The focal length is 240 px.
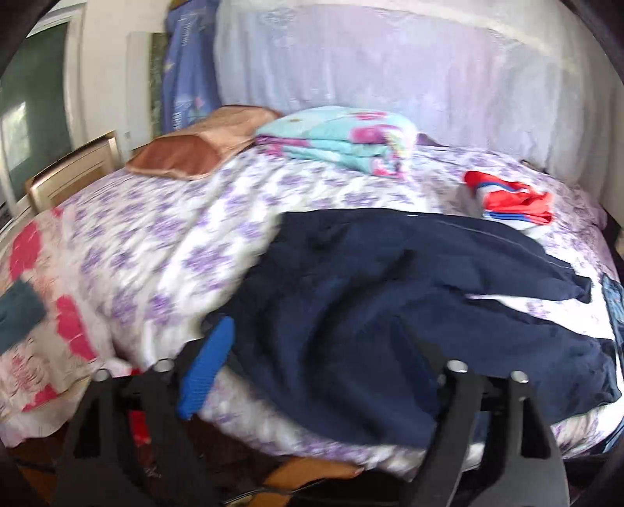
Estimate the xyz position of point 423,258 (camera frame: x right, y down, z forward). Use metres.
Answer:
(0.137, 0.003, 0.267)

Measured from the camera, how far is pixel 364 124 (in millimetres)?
595

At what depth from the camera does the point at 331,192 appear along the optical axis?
48.1 cm

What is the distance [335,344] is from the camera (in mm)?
198

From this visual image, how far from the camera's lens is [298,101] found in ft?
2.908

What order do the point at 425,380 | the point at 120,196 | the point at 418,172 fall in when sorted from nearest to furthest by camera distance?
1. the point at 425,380
2. the point at 120,196
3. the point at 418,172

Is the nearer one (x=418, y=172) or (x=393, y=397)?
(x=393, y=397)

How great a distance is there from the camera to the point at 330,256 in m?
0.272

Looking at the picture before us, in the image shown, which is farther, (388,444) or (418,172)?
(418,172)

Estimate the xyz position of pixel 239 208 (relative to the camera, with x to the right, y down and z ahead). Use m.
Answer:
(-0.129, -0.086, 0.416)

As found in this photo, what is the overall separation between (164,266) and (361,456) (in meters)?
0.317

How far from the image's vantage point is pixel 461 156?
2.350ft

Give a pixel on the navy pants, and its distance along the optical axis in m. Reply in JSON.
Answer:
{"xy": [390, 296], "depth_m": 0.239}

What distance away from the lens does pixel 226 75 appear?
832 millimetres

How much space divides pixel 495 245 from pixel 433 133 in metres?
0.670

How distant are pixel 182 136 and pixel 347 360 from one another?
704 mm

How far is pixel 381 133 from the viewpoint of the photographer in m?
0.533

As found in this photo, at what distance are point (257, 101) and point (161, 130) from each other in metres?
0.834
